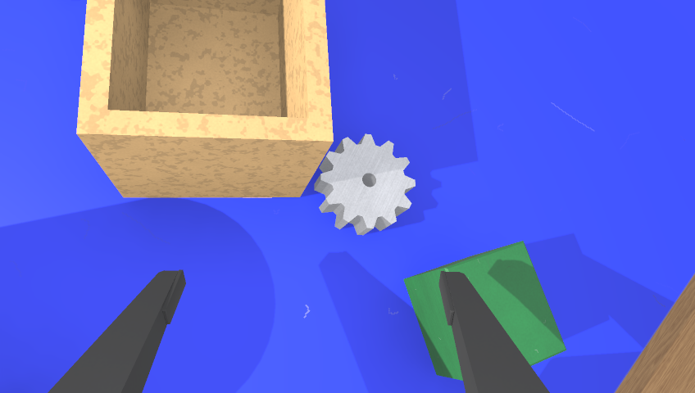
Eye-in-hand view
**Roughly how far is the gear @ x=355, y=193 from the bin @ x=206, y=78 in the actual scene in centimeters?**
Around 8.7cm

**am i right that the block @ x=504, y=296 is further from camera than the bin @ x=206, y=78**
No

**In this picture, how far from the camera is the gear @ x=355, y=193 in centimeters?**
Around 21.2cm

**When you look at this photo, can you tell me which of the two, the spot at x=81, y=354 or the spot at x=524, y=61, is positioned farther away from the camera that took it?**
The spot at x=524, y=61

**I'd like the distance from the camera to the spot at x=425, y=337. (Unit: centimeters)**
Around 21.7cm

